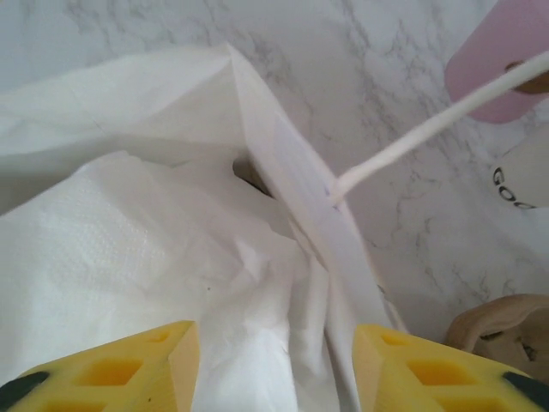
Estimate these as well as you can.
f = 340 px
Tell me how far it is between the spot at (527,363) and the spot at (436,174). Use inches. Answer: It comes to 7.8 inches.
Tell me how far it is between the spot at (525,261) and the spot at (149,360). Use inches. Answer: It comes to 16.1 inches.
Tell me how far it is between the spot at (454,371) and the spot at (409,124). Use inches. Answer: It comes to 14.4 inches.
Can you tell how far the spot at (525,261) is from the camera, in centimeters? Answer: Approximately 35.5 centimeters.
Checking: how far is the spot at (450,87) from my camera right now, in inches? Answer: Around 15.3 inches.
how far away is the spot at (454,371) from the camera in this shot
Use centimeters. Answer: Looks like 6.9 centimeters.
